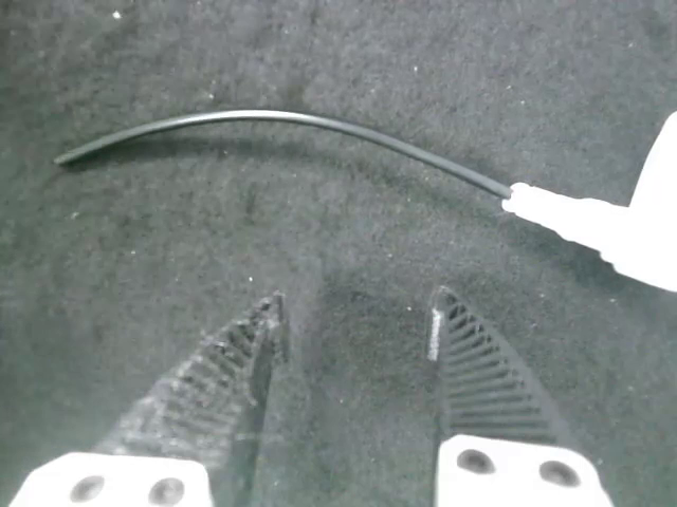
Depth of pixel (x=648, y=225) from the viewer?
It's roughly 0.124 m from the lens.
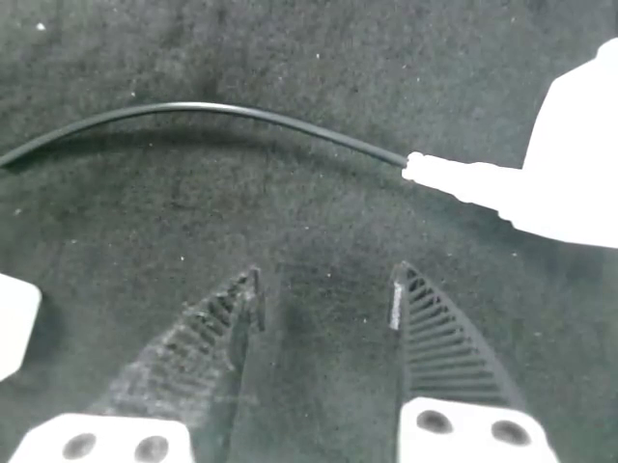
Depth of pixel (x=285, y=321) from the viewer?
It's roughly 0.138 m from the lens.
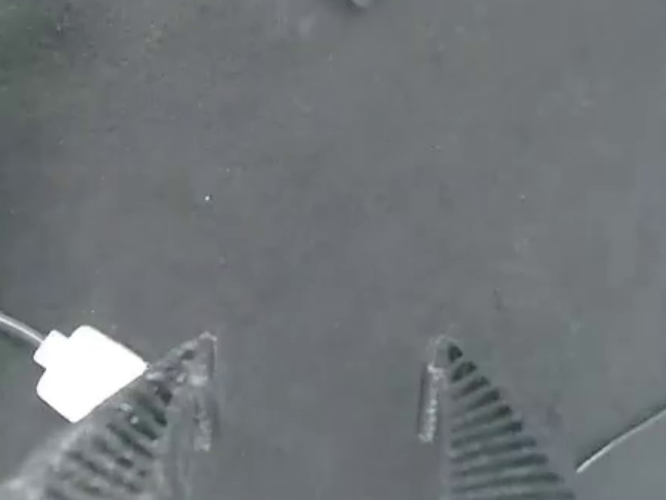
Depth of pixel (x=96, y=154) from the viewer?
It's roughly 0.270 m from the lens.
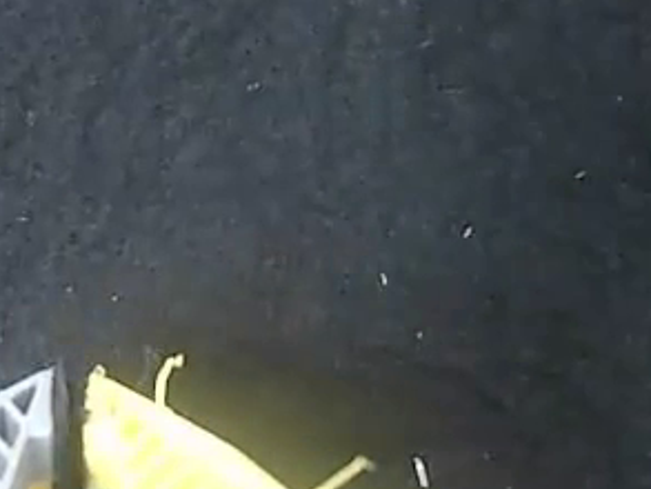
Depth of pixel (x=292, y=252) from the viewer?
It's roughly 0.157 m from the lens.
